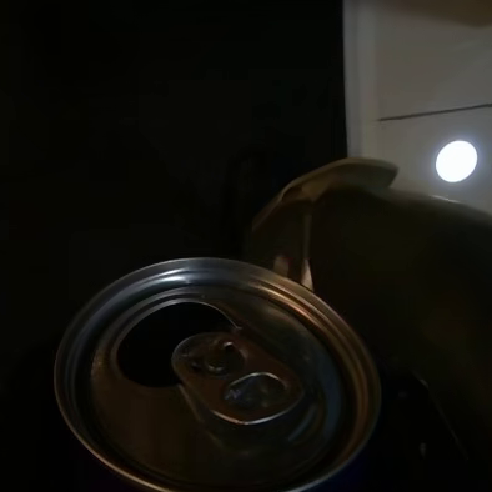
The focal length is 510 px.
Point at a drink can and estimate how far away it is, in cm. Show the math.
Position in the image: (217, 390)
Opposite edges: (70, 428), (372, 428)
Span in the image = 372 - 70 = 302 px
Real span ≈ 4.3 cm
Depth = focal length · real span / span in the image = 510 · 4.3 / 302 = 7.3 cm
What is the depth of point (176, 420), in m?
0.073
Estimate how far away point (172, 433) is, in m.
0.072
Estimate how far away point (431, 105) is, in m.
0.529
